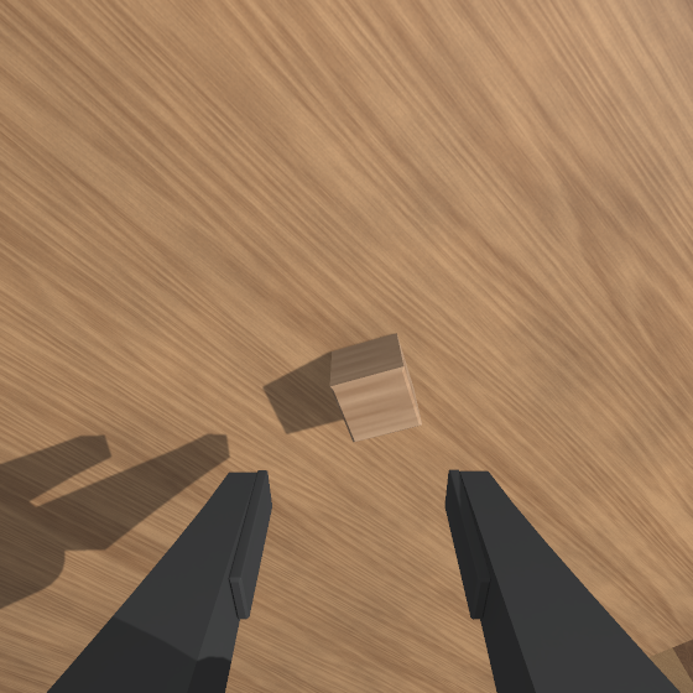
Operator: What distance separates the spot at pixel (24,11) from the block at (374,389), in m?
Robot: It's about 0.142 meters.
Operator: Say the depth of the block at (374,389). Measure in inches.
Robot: About 5.7 inches.
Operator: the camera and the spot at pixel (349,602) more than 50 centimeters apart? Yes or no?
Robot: No
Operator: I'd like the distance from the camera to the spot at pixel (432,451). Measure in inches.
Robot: I'd estimate 7.5 inches.
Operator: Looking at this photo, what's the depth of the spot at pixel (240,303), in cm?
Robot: The camera is 15.8 centimeters from the spot at pixel (240,303).
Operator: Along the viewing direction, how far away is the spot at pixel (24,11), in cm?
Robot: 11.7 centimeters.
